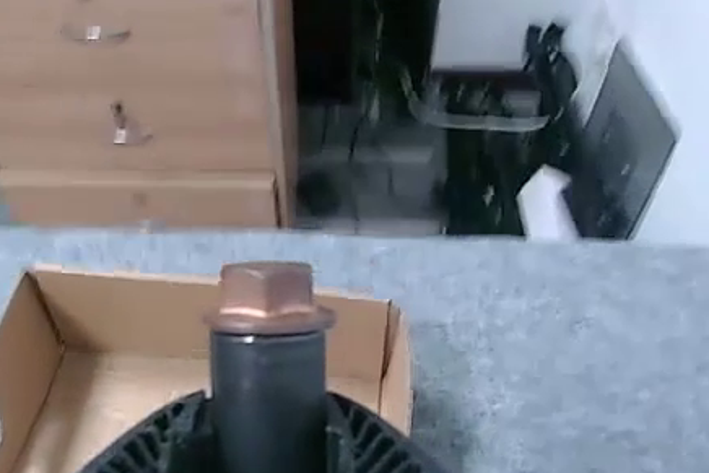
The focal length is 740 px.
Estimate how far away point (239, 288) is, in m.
0.120
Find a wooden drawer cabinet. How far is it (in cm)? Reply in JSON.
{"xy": [96, 56], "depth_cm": 100.2}
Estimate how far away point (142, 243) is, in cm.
45.0
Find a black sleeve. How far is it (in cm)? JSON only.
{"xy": [269, 387], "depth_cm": 11.8}
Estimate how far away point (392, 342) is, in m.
0.379
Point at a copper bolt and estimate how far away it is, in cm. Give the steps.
Position in the image: (269, 295)
Edge pixels: (218, 298), (314, 298)
Size in the image = 314 - 218 = 96 px
True size ~ 1.6 cm
Distance from the camera = focal length * true size / size in the image = 740 * 1.6 / 96 = 12.3 cm
